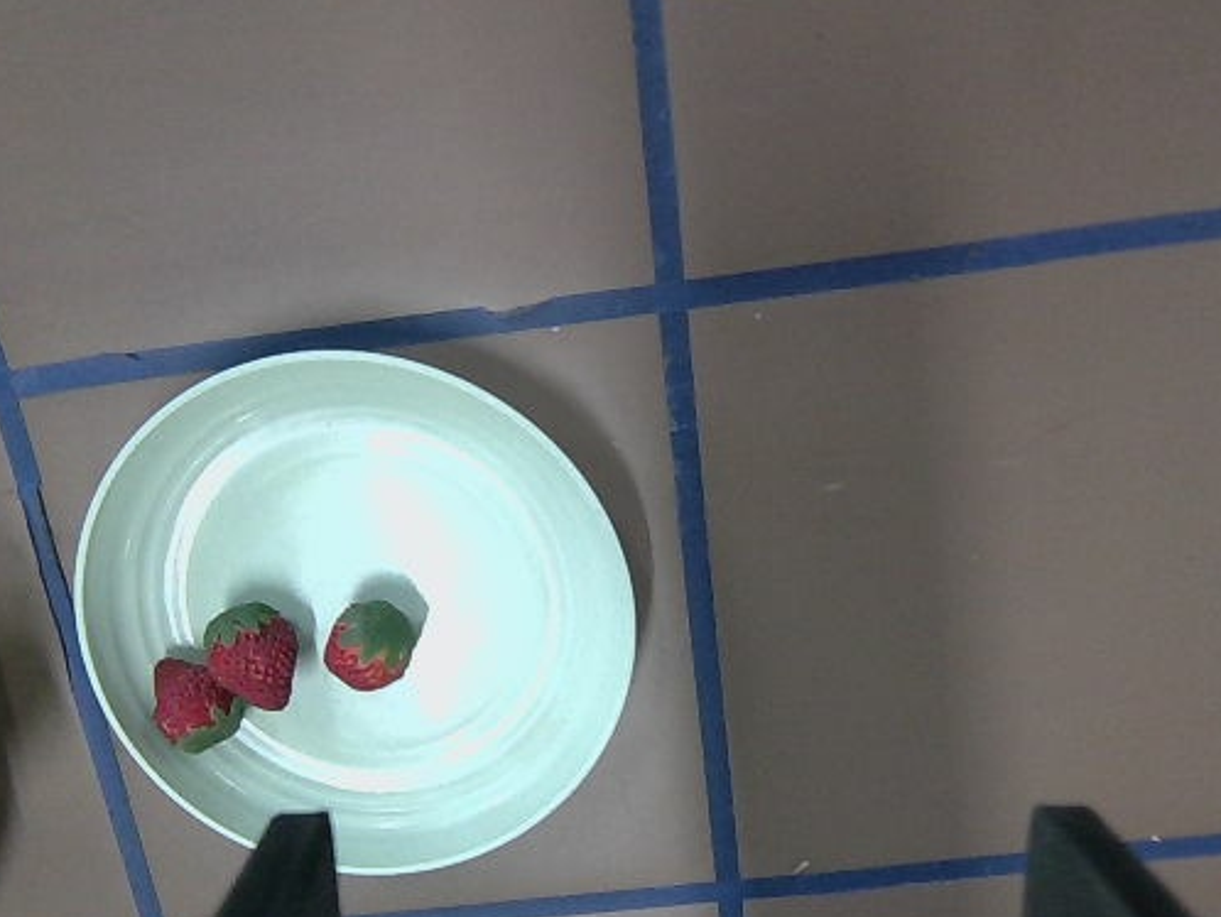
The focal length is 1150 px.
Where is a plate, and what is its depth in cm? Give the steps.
Pixel: (307, 484)
Edge pixels: (81, 535), (629, 686)
Span in the image = √((629 − 81)² + (686 − 535)²) = 568 px
True span ≈ 19.8 cm
Distance from the camera = focal length × true span / span in the image = 1150 × 19.8 / 568 = 40.1 cm
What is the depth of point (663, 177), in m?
0.376
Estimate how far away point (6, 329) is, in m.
0.401
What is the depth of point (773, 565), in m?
0.417
